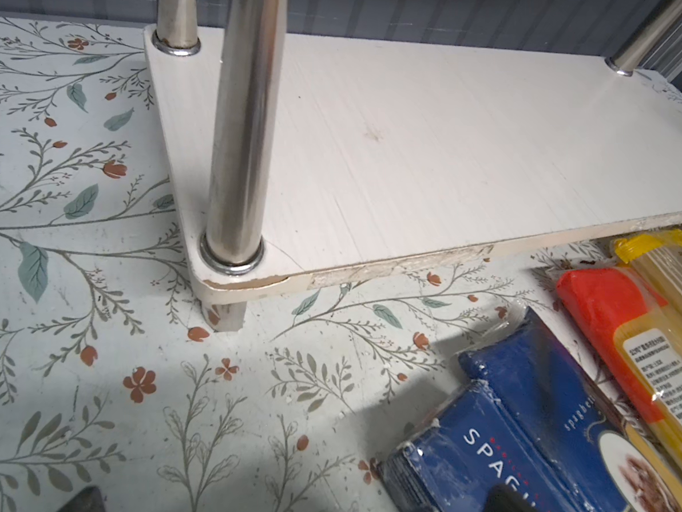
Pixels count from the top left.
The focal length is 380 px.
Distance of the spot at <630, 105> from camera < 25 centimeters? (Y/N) N.
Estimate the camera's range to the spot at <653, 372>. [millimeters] Around 276 millimeters.
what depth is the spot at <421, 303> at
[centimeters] Around 28.1 centimeters.
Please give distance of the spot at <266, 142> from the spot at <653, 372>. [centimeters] Around 29.3 centimeters.
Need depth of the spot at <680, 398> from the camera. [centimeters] Around 27.1 centimeters.
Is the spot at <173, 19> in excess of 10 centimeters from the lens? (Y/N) Y.
